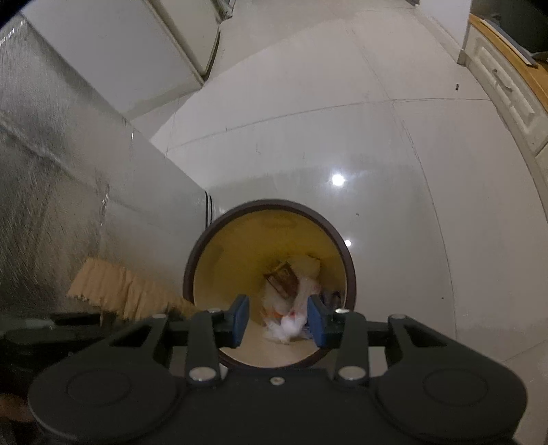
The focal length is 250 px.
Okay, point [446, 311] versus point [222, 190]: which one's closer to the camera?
point [446, 311]

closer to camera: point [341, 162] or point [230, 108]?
point [341, 162]

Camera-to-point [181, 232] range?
54.8 cm

